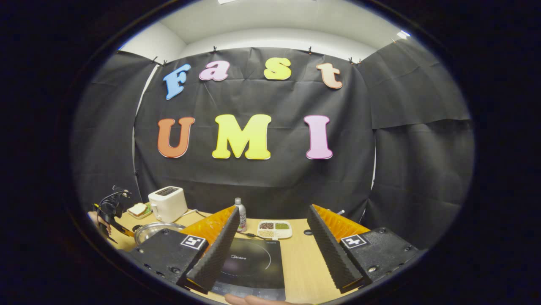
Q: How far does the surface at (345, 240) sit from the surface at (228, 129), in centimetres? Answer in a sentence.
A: Measured in 3D, the distance from the surface at (228, 129) to the surface at (345, 240) is 86.1 cm.
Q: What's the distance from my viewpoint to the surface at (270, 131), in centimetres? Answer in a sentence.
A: The surface at (270, 131) has a depth from the camera of 82.1 cm.
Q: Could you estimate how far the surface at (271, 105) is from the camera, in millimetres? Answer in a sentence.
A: The surface at (271, 105) has a depth from the camera of 833 mm.
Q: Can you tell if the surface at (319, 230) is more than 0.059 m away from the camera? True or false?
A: True
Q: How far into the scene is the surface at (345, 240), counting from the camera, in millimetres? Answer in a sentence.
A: The surface at (345, 240) lies at roughly 64 mm from the camera.
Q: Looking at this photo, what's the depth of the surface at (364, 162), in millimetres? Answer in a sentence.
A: Seen from the camera, the surface at (364, 162) lies at a depth of 756 mm.
